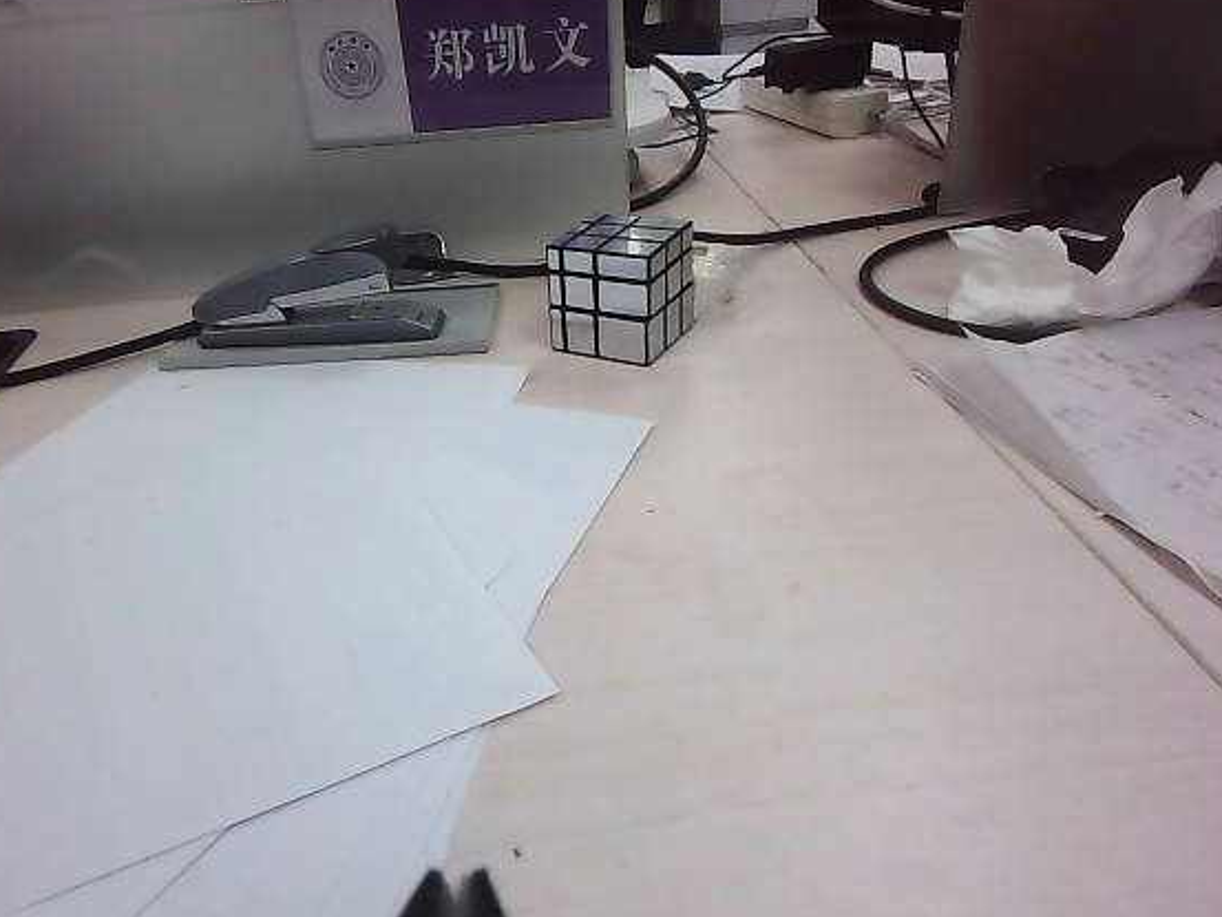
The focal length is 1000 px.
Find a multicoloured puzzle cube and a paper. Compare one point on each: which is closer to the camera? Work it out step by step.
Multicoloured puzzle cube: at (619, 270), depth ≈ 48.2 cm
Paper: at (266, 562), depth ≈ 38.4 cm
Compare the depths: 38.4 < 48.2
Closer to the camera: paper
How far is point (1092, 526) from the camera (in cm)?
36.3
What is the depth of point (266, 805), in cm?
28.4
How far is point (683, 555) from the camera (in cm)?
36.7
